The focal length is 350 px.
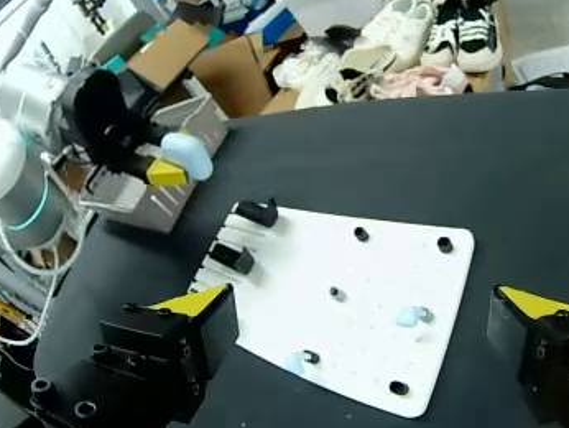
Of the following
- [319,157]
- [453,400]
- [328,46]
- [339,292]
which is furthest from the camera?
[328,46]

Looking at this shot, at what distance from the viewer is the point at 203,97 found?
22.68 inches

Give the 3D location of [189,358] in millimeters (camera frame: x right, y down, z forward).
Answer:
(-24, 35, 78)

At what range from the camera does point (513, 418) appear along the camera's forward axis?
16.8 cm

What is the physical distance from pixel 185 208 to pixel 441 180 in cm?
39.6

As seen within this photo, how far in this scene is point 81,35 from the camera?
12.549ft

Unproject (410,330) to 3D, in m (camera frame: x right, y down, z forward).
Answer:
(0.092, 0.092, 0.245)

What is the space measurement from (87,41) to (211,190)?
489.4cm

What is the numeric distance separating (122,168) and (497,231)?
361mm

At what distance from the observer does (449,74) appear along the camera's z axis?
1.990ft

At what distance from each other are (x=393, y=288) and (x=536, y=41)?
1803 mm

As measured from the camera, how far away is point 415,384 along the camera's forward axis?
21.9 centimetres

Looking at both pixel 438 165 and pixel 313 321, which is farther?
pixel 438 165

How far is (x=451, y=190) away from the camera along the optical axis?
0.297m

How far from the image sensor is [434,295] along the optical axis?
24.7 centimetres

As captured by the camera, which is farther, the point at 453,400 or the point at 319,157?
the point at 319,157

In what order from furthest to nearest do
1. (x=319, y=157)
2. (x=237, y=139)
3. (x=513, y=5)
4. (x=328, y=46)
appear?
(x=513, y=5)
(x=328, y=46)
(x=237, y=139)
(x=319, y=157)

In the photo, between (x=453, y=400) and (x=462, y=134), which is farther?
(x=462, y=134)

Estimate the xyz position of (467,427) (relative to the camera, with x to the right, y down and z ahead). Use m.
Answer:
(0.114, 0.156, 0.185)

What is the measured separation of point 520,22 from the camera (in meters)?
1.409

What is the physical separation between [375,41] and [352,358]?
86.2 centimetres

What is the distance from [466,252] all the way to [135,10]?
218.20 inches

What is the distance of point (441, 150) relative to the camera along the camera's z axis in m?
0.328
